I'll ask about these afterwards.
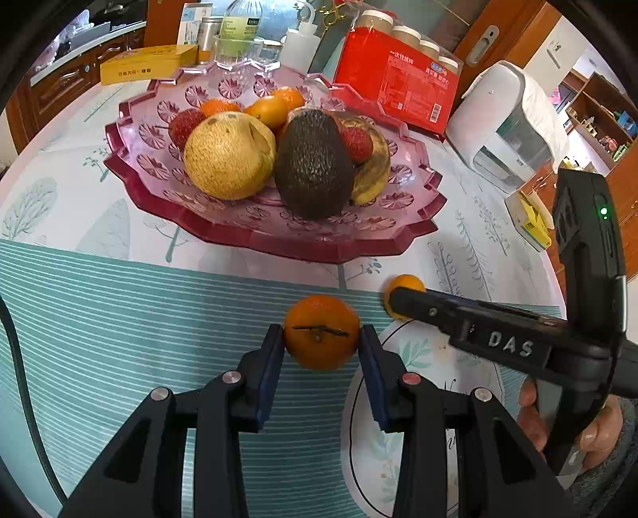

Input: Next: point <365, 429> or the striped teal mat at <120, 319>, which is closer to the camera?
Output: the striped teal mat at <120, 319>
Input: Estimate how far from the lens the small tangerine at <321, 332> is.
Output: approximately 4.3 inches
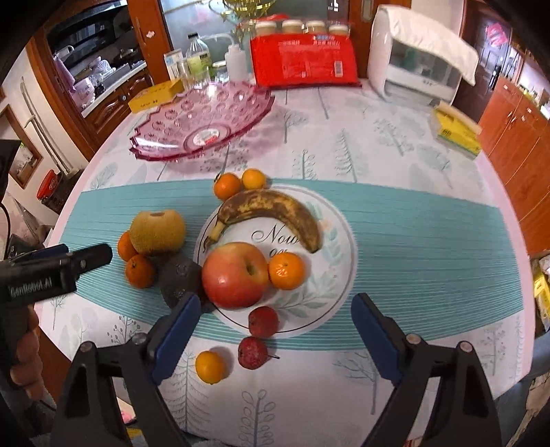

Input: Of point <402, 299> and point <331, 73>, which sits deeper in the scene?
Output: point <331, 73>
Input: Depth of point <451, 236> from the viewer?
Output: approximately 9.6 inches
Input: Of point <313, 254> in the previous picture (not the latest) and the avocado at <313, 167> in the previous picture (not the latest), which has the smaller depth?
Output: point <313, 254> in the previous picture (not the latest)
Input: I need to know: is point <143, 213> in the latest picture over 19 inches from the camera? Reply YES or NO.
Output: NO
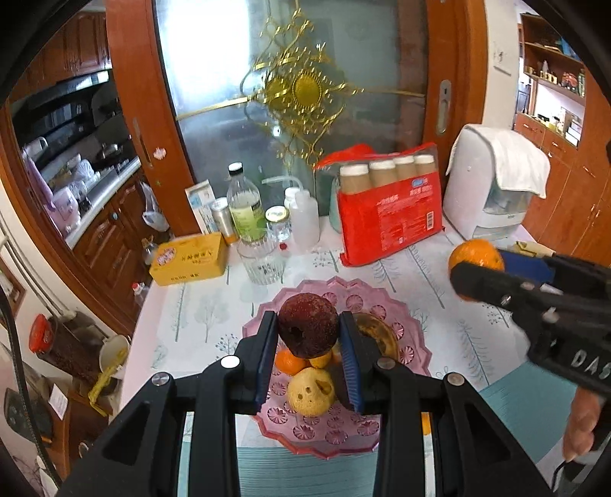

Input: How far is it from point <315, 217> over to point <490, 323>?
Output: approximately 17.6 inches
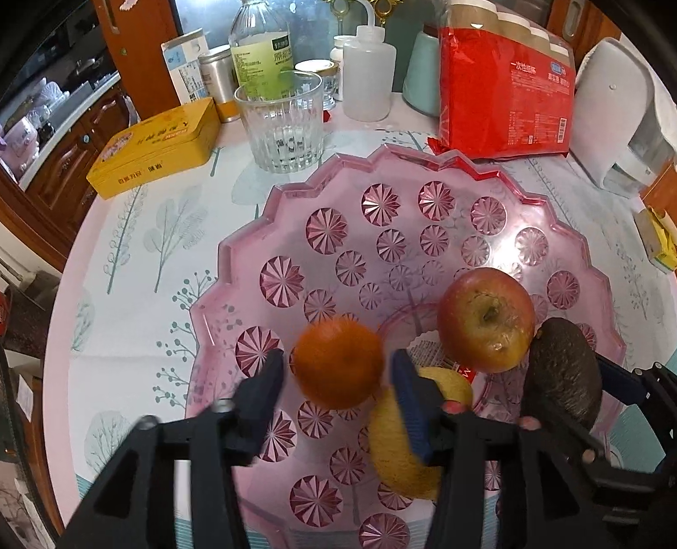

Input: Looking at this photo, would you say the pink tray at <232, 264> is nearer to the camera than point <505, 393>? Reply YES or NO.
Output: YES
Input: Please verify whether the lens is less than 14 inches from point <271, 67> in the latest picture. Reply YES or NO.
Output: YES
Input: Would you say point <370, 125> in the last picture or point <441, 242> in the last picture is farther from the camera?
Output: point <370, 125> in the last picture
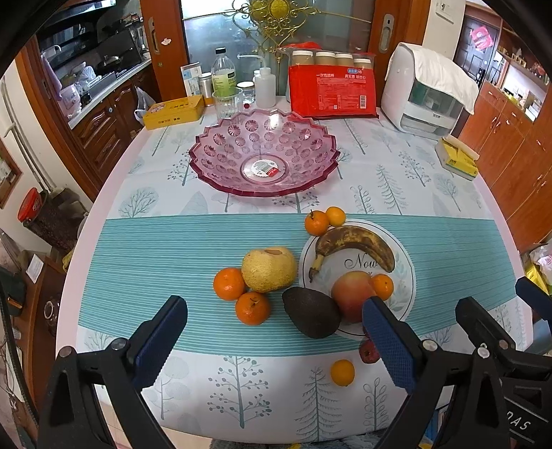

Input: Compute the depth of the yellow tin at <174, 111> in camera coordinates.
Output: approximately 21.0 inches
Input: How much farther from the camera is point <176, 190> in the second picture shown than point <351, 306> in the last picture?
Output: 2.8 inches
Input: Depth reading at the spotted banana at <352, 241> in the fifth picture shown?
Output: approximately 12.8 inches
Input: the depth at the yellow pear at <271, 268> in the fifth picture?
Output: approximately 10.0 inches
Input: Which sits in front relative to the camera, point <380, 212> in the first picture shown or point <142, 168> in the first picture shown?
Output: point <142, 168> in the first picture shown
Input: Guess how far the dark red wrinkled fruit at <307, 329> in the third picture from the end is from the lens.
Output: approximately 4.2 inches
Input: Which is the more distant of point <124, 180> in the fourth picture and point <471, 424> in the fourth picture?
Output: point <124, 180> in the fourth picture
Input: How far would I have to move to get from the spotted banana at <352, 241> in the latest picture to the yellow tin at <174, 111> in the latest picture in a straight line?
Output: approximately 23.1 inches
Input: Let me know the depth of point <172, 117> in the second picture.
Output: approximately 14.4 inches
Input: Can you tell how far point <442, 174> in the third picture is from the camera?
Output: approximately 21.3 inches
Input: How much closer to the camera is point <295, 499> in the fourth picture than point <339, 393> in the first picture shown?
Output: 2.1 inches
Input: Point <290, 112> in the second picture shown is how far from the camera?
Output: approximately 15.5 inches
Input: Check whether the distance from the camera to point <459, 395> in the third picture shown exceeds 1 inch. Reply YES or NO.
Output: YES
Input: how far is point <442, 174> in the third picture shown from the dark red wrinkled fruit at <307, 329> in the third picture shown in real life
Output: approximately 25.1 inches
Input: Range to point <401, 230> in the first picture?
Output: approximately 5.1 inches
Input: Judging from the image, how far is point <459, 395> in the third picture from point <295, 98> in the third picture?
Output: approximately 21.4 inches
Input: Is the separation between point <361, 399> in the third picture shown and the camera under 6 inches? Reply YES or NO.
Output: YES
